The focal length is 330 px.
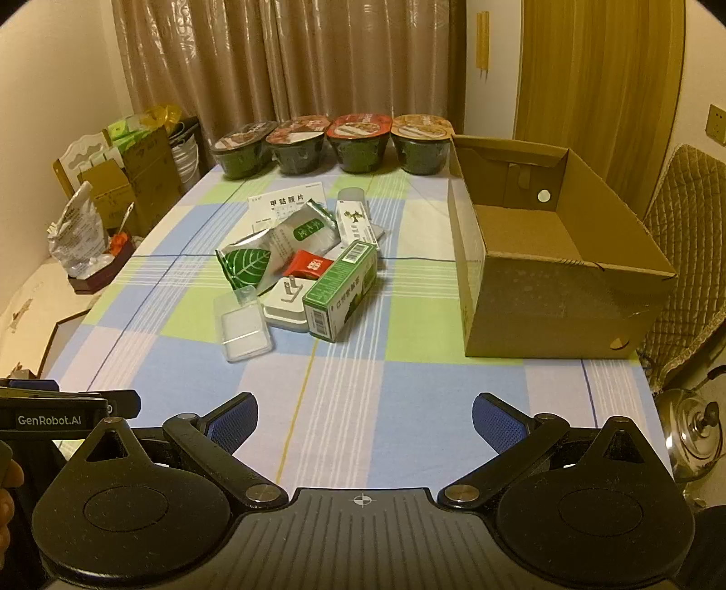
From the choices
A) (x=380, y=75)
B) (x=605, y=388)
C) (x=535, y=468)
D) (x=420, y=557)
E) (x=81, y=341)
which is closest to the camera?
(x=420, y=557)

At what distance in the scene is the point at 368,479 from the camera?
0.26 meters

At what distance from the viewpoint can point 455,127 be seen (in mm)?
1430

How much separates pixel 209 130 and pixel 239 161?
1.18 meters

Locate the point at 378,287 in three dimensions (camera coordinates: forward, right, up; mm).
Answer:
(430, 22, 37)

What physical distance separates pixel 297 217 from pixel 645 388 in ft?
1.65

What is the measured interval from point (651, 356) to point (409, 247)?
72.9 cm

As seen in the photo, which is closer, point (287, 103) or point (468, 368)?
point (468, 368)

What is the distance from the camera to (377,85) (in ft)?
4.40

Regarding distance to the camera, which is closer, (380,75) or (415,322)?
(415,322)

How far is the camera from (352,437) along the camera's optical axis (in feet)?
0.96

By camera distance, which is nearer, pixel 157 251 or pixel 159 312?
pixel 159 312

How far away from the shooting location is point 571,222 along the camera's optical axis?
1.553ft

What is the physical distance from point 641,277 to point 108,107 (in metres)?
2.40

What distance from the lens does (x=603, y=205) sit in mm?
364

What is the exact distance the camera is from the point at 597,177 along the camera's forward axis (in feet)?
1.20

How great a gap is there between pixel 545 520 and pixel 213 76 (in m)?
1.98

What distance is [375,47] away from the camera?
1.19 m

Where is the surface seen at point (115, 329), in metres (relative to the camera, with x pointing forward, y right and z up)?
(0.405, -0.362, -0.019)

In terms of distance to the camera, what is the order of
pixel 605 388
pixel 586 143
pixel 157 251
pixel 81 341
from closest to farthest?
pixel 605 388, pixel 81 341, pixel 157 251, pixel 586 143

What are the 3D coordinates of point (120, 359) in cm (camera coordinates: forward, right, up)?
(36.6, -31.8, -5.8)

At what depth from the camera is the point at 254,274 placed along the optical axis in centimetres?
42.5

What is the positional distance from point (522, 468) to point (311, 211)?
0.47 m
